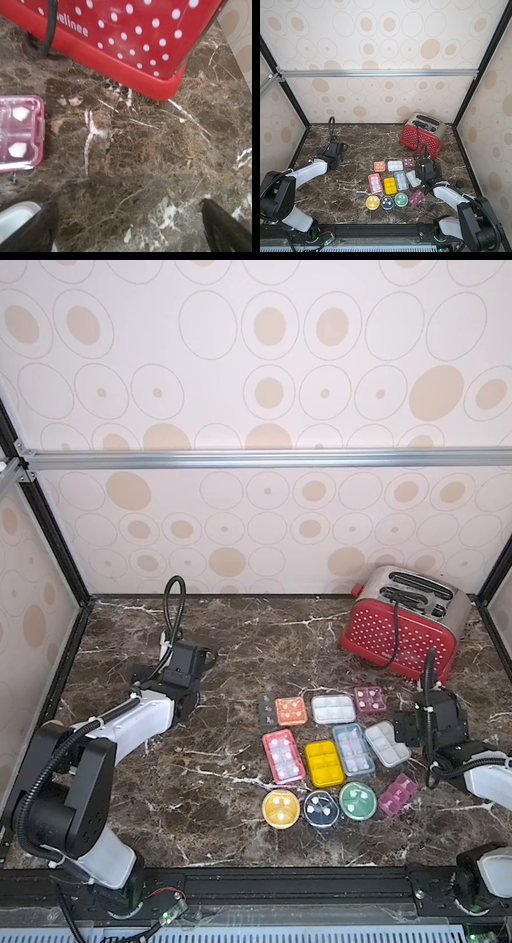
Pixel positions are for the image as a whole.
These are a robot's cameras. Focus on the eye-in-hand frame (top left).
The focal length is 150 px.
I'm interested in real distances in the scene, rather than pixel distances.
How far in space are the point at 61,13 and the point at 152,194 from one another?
7.96 inches

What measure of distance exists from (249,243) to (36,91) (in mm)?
212

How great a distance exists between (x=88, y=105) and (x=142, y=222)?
0.137 metres

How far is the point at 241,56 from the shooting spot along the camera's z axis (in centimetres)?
34.4

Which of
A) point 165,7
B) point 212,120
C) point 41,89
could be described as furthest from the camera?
point 212,120

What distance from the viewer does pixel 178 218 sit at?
6.28 inches

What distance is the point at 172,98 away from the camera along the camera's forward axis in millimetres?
218

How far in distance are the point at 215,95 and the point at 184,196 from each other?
0.165 m

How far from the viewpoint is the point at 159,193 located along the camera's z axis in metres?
0.164

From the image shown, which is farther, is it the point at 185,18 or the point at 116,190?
the point at 116,190

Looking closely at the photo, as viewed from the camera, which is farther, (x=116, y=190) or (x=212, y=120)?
(x=212, y=120)

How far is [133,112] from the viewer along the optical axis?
0.639 ft

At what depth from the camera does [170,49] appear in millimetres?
137

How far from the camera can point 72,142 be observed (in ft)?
0.540

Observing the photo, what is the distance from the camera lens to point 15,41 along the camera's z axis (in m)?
0.193

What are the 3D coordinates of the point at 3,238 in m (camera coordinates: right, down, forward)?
(-0.090, 0.077, 0.112)

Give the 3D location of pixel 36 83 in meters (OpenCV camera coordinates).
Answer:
(-0.107, -0.047, 0.179)

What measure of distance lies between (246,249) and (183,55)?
0.142m

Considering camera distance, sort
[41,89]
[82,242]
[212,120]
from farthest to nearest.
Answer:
[212,120] → [41,89] → [82,242]

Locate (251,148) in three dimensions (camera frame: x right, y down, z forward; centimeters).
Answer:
(19.2, 3.2, 21.7)

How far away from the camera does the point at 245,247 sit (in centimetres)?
6.0

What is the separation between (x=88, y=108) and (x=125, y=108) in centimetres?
4.8

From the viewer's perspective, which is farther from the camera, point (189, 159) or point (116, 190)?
point (189, 159)
